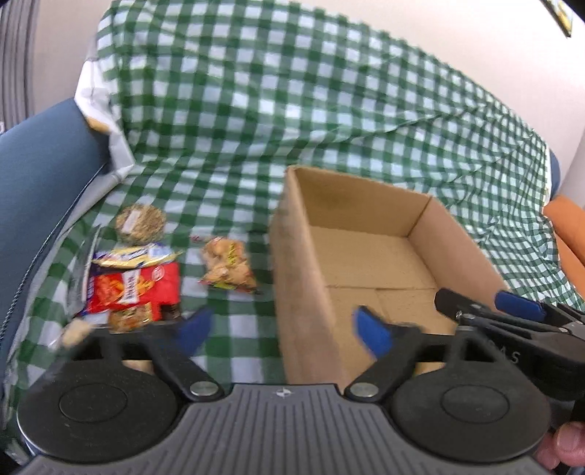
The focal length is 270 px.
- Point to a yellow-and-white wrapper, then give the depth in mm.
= (134, 255), 303 millimeters
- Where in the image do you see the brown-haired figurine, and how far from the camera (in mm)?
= Not visible
